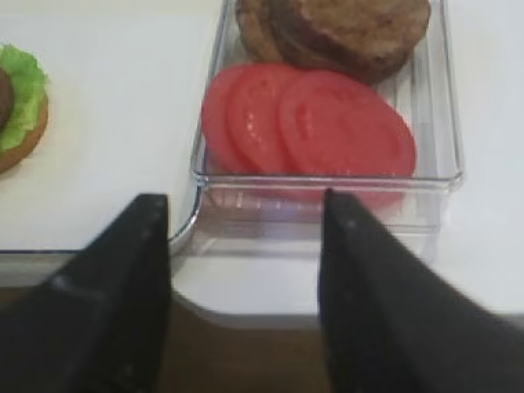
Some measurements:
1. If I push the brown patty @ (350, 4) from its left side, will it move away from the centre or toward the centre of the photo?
away from the centre
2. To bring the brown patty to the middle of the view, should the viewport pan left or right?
right
